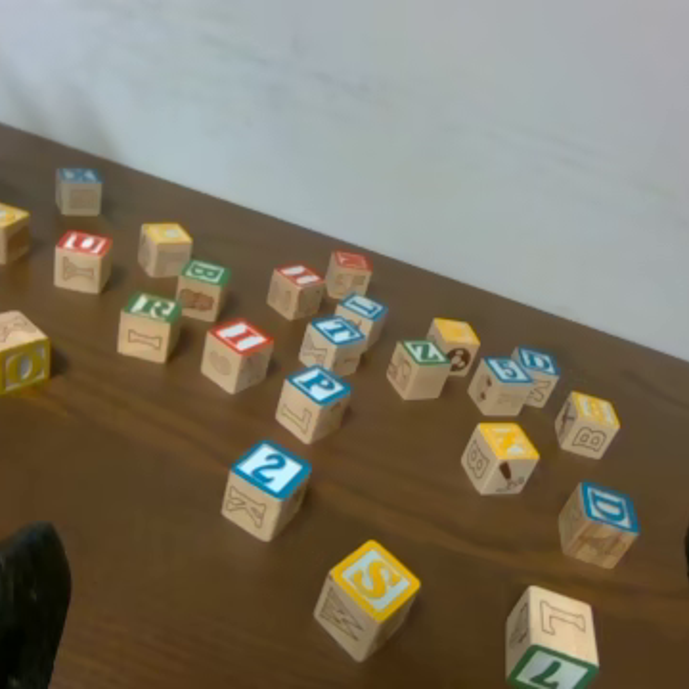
how far in front of the tool tip is the cube at (4, 341), along the approach
Reply in plain English.
Answer:
21.5 centimetres forward.
Where's the butterfly block at (498, 456) relative to the claw, left or right? Reply in plain English.
Answer:
I'd say right.
How much reach is still needed along the approach axis to get level with the butterfly block at (498, 456)? Reply in plain English.
Answer:
Close to 22.3 centimetres.
